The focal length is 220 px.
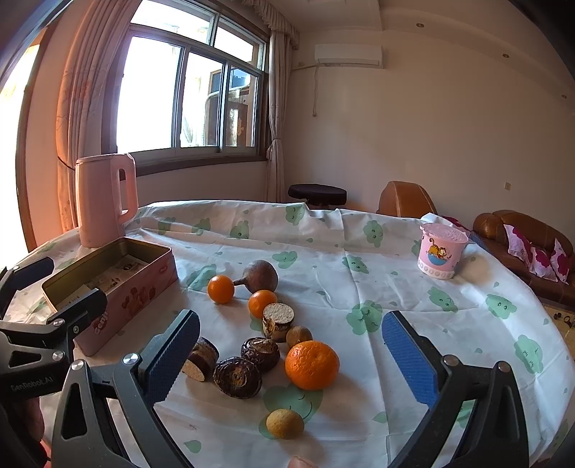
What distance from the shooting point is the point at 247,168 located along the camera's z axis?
2071 millimetres

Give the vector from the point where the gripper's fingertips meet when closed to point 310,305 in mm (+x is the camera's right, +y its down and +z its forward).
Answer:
(25, 36, 146)

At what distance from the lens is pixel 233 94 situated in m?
1.695

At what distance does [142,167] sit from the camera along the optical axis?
106.9 cm

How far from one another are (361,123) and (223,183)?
1.632 m

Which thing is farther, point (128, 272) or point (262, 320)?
point (128, 272)

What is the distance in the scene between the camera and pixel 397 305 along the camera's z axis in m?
0.275

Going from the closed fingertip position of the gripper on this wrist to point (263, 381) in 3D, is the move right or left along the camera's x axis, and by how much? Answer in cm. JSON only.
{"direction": "left", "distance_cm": 2.4}

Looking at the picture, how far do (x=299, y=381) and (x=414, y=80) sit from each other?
281.3 centimetres

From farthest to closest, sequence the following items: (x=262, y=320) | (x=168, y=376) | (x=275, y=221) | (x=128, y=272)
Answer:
(x=275, y=221) → (x=128, y=272) → (x=262, y=320) → (x=168, y=376)

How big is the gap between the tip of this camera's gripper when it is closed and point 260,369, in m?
0.090

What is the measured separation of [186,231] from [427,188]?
244.0cm

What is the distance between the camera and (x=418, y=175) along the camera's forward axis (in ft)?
6.655

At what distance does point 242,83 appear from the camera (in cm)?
176.2

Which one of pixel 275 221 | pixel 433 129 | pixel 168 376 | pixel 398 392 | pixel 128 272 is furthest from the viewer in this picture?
pixel 433 129

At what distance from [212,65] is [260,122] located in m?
0.882

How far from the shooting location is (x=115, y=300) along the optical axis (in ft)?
0.621

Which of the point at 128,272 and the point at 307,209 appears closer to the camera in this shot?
the point at 128,272

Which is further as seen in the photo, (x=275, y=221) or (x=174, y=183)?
(x=174, y=183)

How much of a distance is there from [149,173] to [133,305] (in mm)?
1261

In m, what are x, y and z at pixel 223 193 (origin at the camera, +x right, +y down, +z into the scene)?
(-0.585, -0.483, 1.846)

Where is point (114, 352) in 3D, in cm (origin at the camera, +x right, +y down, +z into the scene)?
(-18.9, 11.2, 16.1)

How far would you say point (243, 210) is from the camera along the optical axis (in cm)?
48.3

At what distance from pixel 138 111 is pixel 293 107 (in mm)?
1871

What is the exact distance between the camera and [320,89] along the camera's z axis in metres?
2.096

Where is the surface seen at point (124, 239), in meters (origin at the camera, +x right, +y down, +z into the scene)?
(-0.305, -0.015, 0.323)

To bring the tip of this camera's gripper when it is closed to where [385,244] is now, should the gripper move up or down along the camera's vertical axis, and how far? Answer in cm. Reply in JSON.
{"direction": "up", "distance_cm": 4.4}
